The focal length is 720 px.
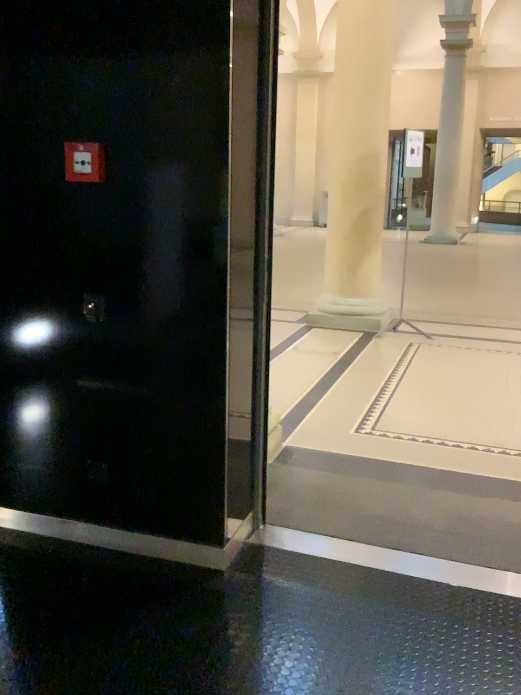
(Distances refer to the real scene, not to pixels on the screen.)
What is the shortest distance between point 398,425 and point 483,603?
1733 millimetres

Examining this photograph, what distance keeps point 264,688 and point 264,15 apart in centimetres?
216

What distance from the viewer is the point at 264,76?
8.35 feet

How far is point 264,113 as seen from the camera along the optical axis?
8.46ft

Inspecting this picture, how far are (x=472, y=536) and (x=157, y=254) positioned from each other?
5.56 feet

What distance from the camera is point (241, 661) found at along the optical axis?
7.28ft

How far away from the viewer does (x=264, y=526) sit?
298 cm

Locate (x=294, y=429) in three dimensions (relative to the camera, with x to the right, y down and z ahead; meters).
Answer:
(0.19, 0.46, 4.09)

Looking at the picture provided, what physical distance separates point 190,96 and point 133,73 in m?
0.22

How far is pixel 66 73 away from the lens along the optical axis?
7.99 ft

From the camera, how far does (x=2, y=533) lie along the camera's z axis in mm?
2863

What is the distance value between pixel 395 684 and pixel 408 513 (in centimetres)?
106

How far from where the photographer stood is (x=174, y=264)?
8.17 feet

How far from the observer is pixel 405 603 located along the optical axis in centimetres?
249

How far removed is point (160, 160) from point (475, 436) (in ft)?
8.20

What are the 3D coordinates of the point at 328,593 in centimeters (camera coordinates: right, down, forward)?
(24, 86, 254)

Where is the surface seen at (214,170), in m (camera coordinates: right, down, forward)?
(-0.15, -0.58, 2.34)

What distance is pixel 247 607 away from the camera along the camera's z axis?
8.10ft
